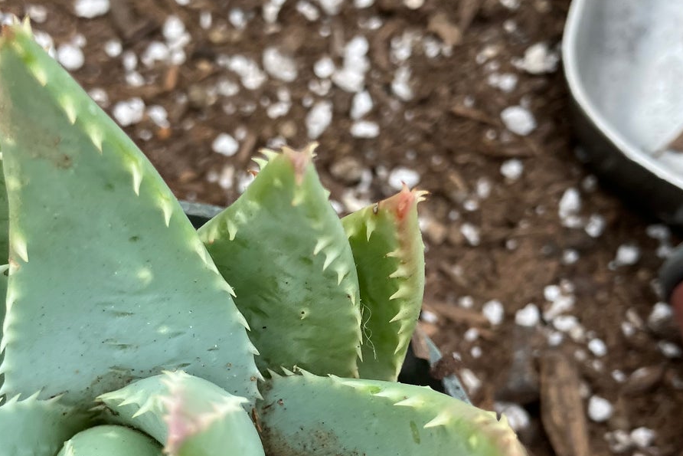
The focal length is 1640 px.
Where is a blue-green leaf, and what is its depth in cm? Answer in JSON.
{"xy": [98, 248], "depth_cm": 20.5}
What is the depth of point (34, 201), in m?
0.20
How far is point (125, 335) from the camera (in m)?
0.21
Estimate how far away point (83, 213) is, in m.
0.20
